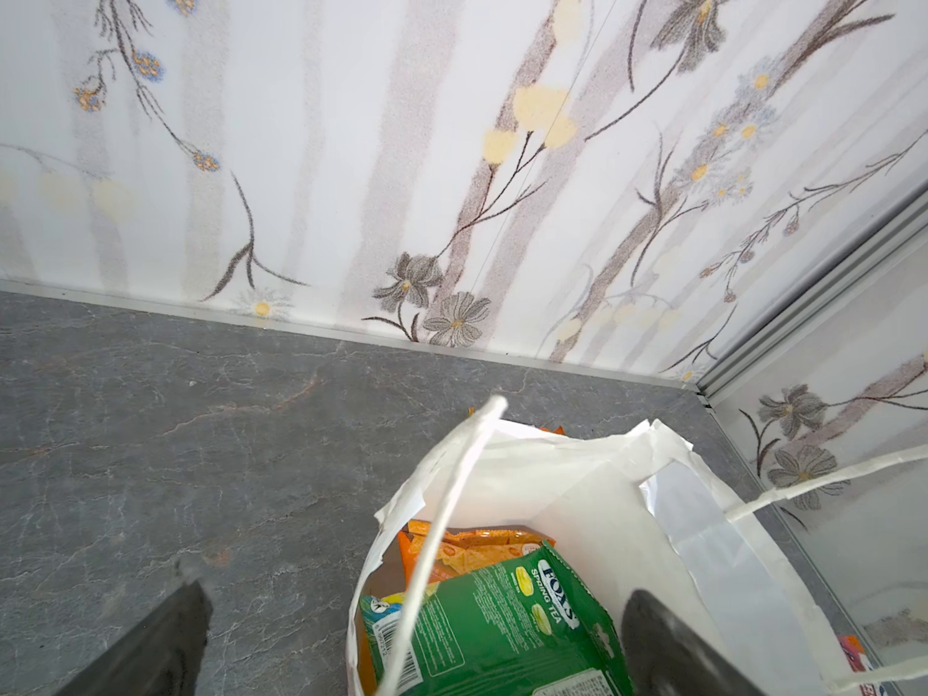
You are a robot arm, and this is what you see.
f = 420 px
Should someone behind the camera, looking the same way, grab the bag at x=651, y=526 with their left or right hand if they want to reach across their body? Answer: left
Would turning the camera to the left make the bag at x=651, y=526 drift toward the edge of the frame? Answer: yes
